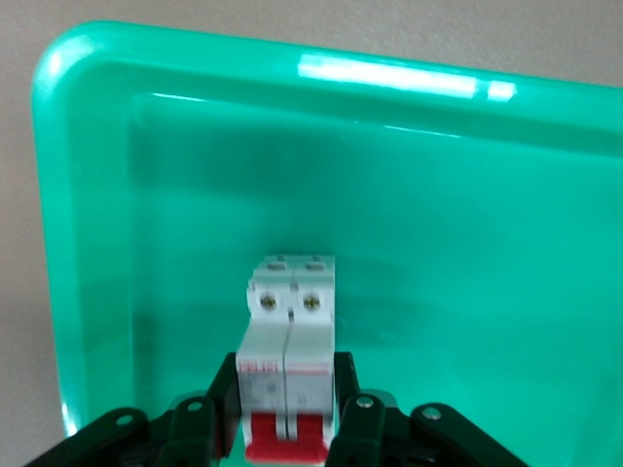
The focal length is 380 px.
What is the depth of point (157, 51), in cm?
14.1
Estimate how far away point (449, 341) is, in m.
0.200
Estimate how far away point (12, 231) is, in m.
0.199
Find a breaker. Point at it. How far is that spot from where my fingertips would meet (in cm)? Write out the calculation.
Where the fingertips would meet: pixel (288, 372), depth ≈ 16.4 cm
Breaker: pixel (284, 357), depth ≈ 13.6 cm
Ahead = object depth − fingertip depth = 13.6 − 16.4 = -2.8 cm
Right of the fingertips ≈ 0.0 cm
Down from the fingertips ≈ -1.5 cm
Distance = √(ahead² + right² + down²) = √((-2.8)² + 0.0² + (-1.5)²) = 3.2 cm
